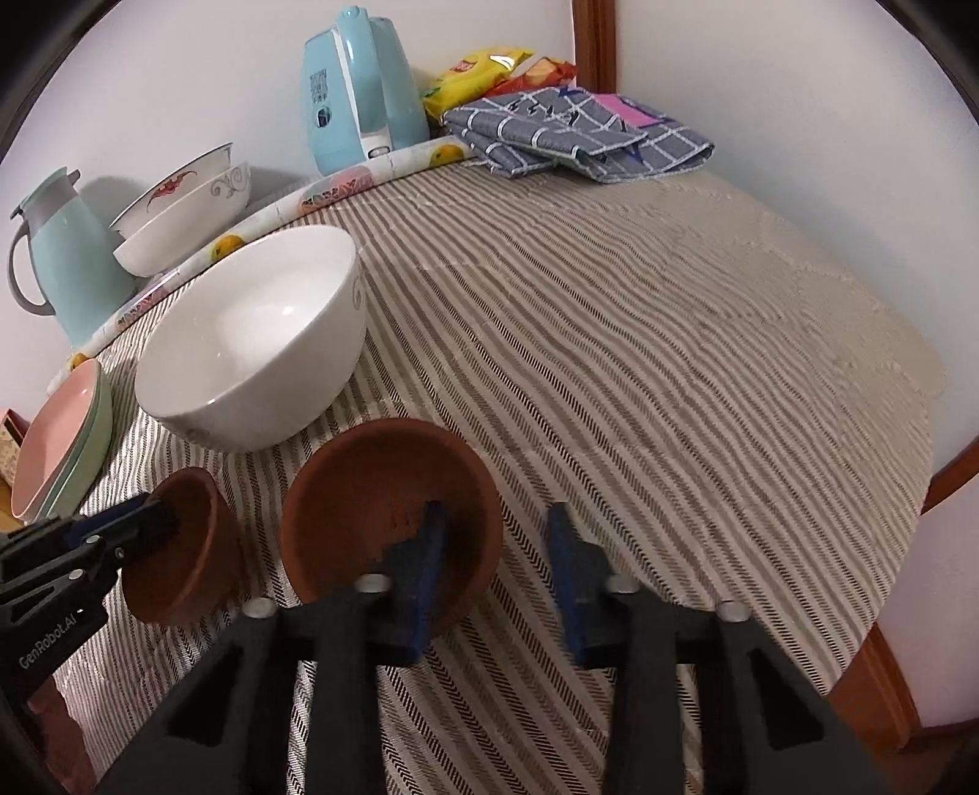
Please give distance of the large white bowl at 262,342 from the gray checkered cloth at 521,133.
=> 0.273 m.
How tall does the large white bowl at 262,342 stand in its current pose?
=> 0.060 m.
